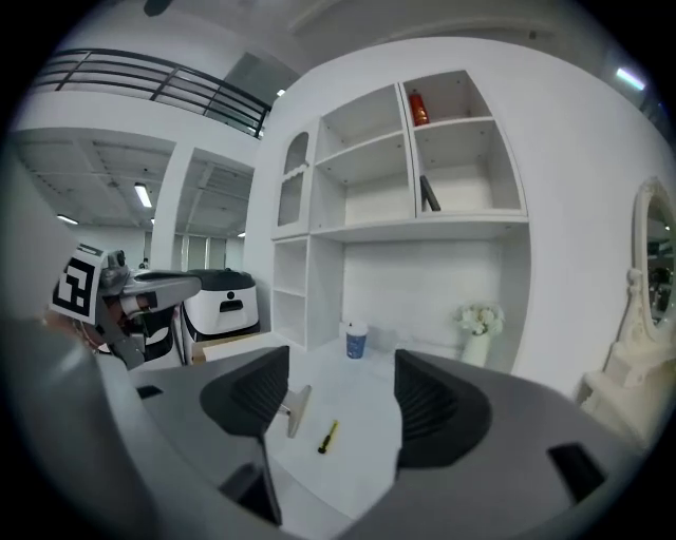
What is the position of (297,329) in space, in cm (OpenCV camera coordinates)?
(-24.5, 32.8, 84.5)

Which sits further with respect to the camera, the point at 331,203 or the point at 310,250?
the point at 331,203

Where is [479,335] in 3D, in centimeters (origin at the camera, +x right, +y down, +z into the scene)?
(40.7, 19.1, 36.2)

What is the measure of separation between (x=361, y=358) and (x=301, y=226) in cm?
60.1

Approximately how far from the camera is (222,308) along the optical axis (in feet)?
2.957

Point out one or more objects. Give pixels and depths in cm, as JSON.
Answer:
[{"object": "clip", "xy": [296, 410], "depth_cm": 30.8}]

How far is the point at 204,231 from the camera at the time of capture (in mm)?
4460

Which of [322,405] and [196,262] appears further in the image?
[196,262]

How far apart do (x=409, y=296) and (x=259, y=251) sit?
1.365 meters

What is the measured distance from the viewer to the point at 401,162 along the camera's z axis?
556 millimetres

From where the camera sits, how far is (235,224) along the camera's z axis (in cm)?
430.1

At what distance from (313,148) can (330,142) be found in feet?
0.446

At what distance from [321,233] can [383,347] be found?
0.581 m

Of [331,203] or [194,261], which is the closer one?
[331,203]

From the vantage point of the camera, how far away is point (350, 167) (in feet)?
2.046

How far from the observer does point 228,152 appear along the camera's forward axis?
1371 mm

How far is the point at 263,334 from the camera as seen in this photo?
75.9 cm

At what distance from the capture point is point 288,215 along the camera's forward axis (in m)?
0.696
